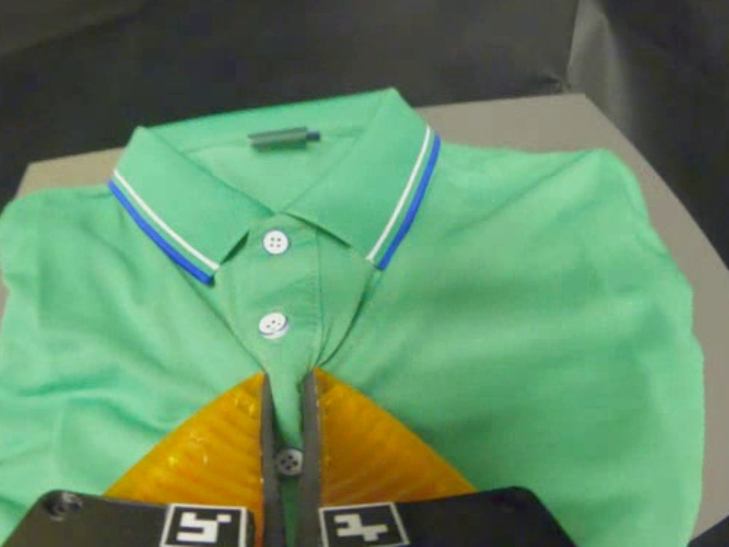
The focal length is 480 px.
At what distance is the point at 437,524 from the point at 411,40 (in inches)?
27.36

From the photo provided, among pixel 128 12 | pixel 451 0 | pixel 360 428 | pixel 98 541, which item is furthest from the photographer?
pixel 451 0

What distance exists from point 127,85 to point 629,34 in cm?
67.8

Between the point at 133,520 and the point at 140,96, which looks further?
the point at 140,96

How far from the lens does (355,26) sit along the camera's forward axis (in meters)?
0.57

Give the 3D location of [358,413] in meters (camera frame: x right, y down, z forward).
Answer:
(-0.001, 0.046, 0.132)

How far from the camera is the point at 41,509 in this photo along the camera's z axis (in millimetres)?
62

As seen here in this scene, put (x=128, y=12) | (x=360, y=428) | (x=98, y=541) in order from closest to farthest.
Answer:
(x=98, y=541), (x=360, y=428), (x=128, y=12)

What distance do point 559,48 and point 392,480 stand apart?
2.335 feet

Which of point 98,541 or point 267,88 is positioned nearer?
point 98,541

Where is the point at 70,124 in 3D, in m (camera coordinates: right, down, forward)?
(-0.411, -0.231, 0.547)

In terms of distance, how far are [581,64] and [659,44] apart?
0.15m

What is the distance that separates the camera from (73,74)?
1.573ft

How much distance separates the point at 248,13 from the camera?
1.657ft

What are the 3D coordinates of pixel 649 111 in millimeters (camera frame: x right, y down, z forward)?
(386, -221, 514)

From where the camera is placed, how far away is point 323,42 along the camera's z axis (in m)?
0.58

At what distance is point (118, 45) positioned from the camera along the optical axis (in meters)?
0.47

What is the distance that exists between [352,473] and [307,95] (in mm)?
668

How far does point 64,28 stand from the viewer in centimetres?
41.3

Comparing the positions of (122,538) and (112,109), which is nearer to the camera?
(122,538)

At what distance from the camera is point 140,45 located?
1.594 ft

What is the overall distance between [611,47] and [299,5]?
431 millimetres

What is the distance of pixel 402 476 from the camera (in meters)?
0.10
